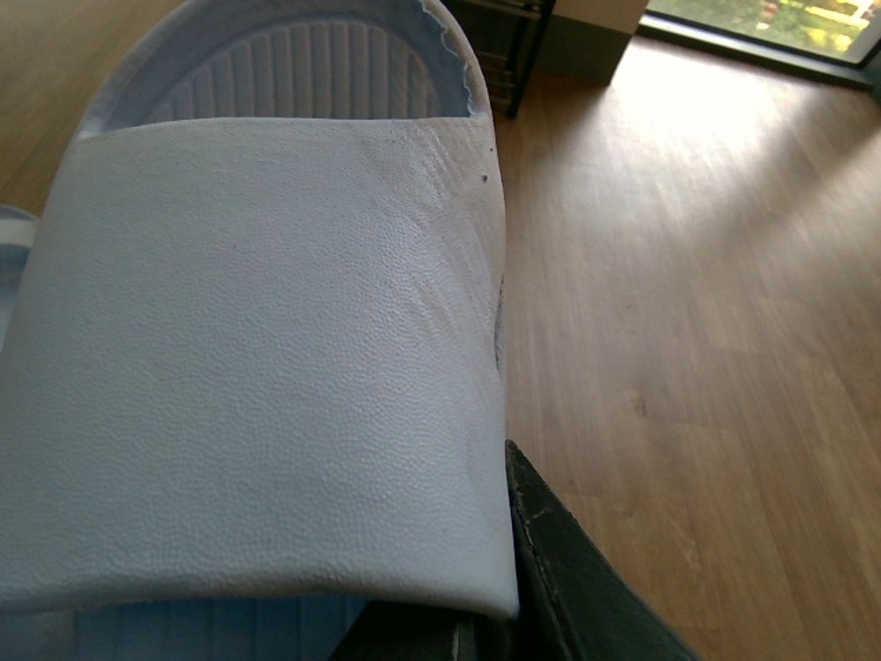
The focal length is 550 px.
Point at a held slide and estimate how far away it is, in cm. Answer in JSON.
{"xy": [277, 343], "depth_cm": 6.5}
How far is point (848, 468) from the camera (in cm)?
72.9
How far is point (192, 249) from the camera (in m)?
0.070
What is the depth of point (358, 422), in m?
0.062
